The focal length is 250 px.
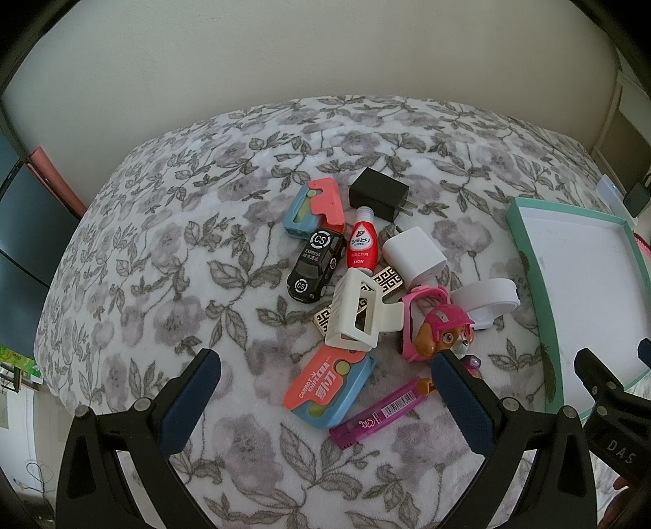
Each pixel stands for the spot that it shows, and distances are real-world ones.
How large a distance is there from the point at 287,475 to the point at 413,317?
164mm

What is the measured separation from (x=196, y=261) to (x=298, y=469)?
233mm

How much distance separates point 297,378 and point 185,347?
0.406 feet

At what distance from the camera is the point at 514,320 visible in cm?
17.3

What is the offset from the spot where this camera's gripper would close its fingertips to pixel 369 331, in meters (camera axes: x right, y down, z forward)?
(0.031, 0.000, 0.034)

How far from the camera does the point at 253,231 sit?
260 mm

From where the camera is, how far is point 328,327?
6.66 inches

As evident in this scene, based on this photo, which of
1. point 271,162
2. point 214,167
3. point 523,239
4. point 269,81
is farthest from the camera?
point 269,81

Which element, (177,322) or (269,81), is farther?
(269,81)

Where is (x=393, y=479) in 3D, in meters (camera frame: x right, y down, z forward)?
(0.051, 0.148, 0.137)

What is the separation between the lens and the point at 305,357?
0.192 m

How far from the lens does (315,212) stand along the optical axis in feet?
0.770

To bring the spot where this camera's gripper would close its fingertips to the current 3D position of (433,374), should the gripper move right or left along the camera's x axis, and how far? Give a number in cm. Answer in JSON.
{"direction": "right", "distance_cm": 5.0}

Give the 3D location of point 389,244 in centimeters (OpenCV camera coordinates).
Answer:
(5.3, -2.9, 19.9)

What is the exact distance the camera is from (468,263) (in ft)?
0.672

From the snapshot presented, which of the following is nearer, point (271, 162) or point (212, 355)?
point (212, 355)

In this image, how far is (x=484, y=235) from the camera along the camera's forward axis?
214 mm

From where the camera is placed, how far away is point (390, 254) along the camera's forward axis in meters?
0.199

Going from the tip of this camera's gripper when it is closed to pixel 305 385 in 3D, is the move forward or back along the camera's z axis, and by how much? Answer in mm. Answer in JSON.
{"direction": "forward", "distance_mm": 33}

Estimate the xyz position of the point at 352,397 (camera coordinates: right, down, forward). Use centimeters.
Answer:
(1.9, 8.3, 16.1)

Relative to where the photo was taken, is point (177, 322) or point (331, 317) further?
point (177, 322)

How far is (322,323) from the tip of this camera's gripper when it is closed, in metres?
0.058

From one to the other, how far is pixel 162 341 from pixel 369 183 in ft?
0.877

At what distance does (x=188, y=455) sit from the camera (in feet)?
0.529

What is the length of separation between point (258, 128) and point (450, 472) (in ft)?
1.732

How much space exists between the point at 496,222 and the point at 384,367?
0.637 feet

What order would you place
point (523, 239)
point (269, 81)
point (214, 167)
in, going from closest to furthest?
point (523, 239) < point (214, 167) < point (269, 81)
